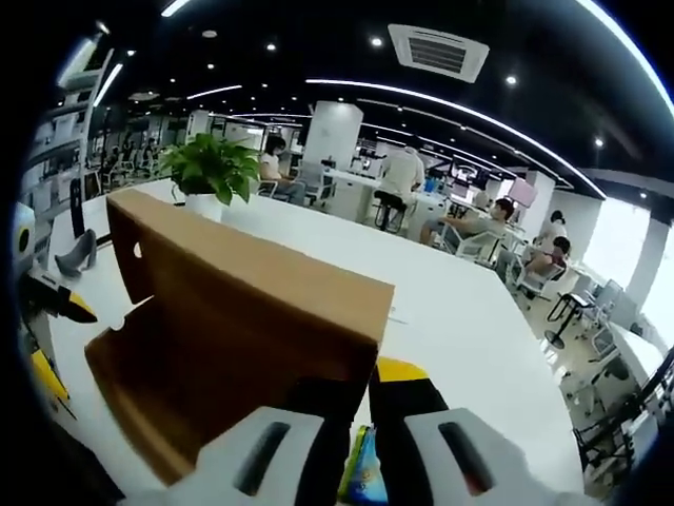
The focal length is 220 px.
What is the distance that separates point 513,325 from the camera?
53.2 centimetres

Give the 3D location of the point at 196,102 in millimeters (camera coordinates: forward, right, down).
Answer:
(4274, -4901, -4800)

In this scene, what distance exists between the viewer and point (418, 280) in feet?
2.156

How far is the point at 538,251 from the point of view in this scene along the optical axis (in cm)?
210.3

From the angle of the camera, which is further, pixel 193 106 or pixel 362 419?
pixel 193 106

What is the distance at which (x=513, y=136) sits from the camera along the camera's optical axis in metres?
3.339

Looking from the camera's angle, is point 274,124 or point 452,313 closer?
point 452,313

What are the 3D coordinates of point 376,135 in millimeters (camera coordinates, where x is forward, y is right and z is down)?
(5177, 579, -3189)

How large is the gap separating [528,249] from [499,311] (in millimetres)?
2729

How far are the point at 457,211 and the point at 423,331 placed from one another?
305.0 centimetres

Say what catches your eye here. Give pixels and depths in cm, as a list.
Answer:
- potted green plant [214,170]: 52.6 cm
- long white table [464,315]: 53.2 cm

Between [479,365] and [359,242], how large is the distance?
0.583 m

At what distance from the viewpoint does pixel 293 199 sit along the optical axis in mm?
2816

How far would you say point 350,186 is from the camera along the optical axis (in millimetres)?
3113

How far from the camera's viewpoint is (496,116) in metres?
2.823

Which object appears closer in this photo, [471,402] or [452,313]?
[471,402]

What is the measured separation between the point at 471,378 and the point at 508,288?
2.865 m

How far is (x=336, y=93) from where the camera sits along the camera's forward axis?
13.799 feet
